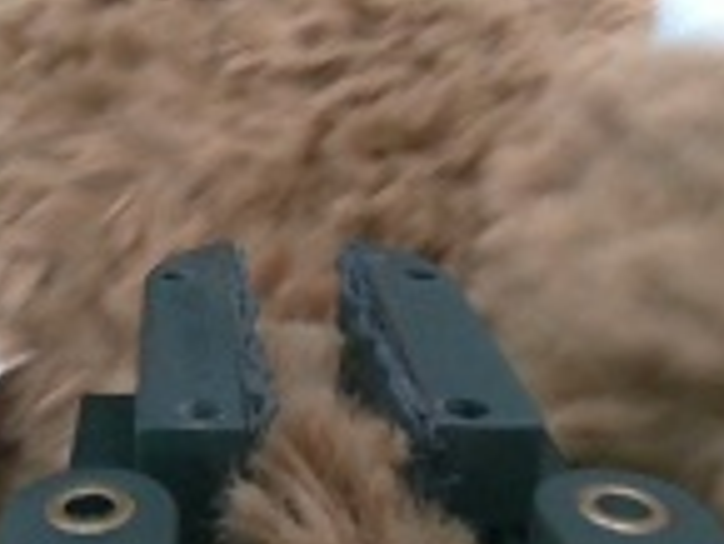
**what is distance of the spot at pixel (92, 212) to the camera
Tell me briefly.**
Close to 13.9 cm.

**what is distance of the spot at pixel (396, 227) to the camera
Tell me briefly.**
Close to 13.1 cm.

**what is distance of the spot at pixel (626, 281) to the camera
Tell me briefly.**
Close to 9.9 cm.

**what is distance of the spot at pixel (242, 536) to the camera
Tell me briefly.**
Close to 7.8 cm.

**what is distance of the spot at pixel (302, 431) to the camera
Tell me briefly.**
Close to 8.3 cm.

